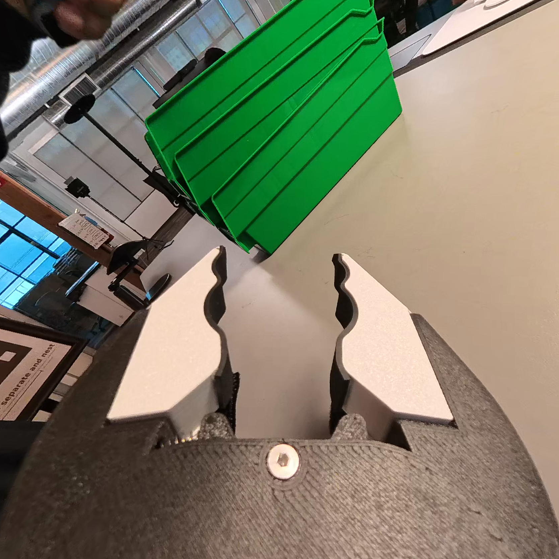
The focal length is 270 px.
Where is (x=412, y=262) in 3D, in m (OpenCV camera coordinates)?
(0.097, -0.013, 0.193)

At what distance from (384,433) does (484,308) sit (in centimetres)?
11.8

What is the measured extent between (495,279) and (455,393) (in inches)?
4.58

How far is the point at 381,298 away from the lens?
100 mm

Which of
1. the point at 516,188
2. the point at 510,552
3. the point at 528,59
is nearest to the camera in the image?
the point at 510,552

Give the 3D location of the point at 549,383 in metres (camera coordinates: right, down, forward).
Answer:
(0.112, 0.043, 0.110)

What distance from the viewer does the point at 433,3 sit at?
2.99 metres

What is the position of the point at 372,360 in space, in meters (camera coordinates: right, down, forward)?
(0.026, 0.023, 0.076)

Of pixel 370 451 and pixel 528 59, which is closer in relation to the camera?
pixel 370 451

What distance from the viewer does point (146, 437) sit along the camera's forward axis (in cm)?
5.8

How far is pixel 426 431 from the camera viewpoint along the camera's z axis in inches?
2.35

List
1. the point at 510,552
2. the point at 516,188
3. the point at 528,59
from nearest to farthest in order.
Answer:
1. the point at 510,552
2. the point at 516,188
3. the point at 528,59

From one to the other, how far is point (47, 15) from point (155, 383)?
0.25 m

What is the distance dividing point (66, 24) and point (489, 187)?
301mm

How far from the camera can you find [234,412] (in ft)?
0.69

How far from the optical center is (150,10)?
448.4 centimetres

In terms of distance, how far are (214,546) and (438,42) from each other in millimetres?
622

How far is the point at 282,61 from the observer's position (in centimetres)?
26.2

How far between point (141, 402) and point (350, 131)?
1.155 feet

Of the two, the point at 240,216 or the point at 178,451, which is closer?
the point at 178,451

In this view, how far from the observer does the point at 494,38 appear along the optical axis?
322 mm

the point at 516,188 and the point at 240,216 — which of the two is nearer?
the point at 516,188

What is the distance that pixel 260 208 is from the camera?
29.9 centimetres
